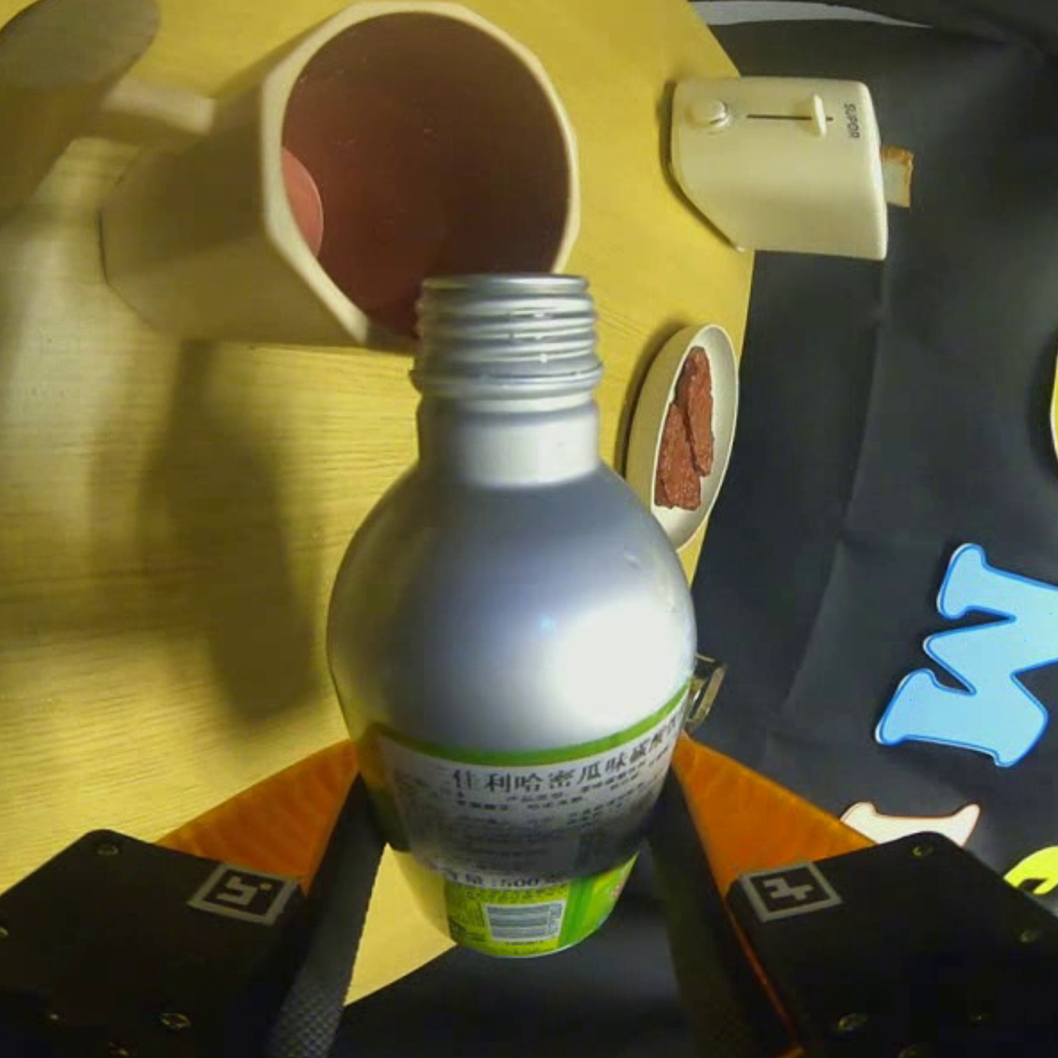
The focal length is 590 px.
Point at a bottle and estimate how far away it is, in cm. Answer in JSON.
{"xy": [513, 642], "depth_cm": 7.5}
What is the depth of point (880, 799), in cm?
64.3
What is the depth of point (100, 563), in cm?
16.3
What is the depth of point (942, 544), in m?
0.606
